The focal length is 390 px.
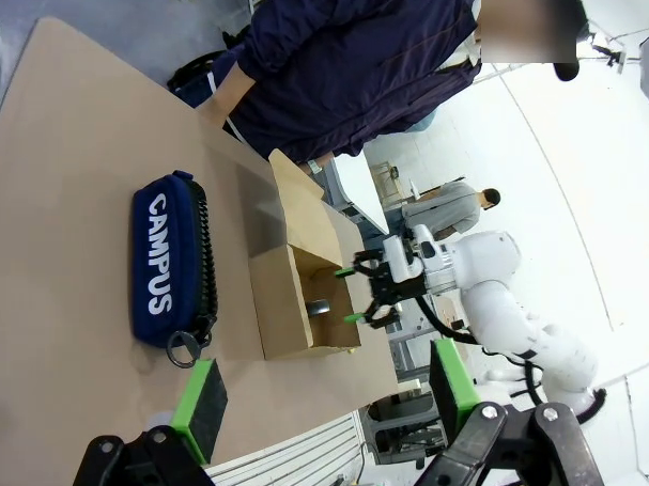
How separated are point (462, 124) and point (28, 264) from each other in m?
5.238

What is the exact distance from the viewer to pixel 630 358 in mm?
3021

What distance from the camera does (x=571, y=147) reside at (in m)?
3.969

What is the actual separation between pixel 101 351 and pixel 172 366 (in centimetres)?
10.6

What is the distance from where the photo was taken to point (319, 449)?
896 millimetres

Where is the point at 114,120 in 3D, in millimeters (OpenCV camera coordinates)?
(-297, -175, 475)

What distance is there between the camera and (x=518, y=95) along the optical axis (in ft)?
14.801

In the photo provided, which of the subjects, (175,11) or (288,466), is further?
(175,11)

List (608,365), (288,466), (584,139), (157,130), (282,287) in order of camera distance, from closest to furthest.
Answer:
1. (157,130)
2. (282,287)
3. (288,466)
4. (608,365)
5. (584,139)

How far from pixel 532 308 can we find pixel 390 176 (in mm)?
2181

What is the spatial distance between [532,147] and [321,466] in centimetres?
459.5

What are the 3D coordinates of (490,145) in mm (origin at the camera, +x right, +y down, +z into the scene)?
(2116, -1243, 4536)

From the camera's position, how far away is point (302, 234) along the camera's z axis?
28.05 inches

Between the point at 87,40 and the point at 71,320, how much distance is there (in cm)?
41.5

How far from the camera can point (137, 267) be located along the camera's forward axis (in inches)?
16.82

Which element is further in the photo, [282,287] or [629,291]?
[629,291]

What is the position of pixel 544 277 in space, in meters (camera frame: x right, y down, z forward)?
(2.425, 0.370, 3.782)

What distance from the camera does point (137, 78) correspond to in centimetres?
54.2

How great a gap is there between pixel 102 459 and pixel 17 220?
345 millimetres

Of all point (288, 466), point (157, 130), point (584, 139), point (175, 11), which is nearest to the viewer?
point (157, 130)

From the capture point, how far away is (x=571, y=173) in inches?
153.74

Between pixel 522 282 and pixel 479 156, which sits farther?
pixel 479 156

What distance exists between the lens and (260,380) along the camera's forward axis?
589 millimetres
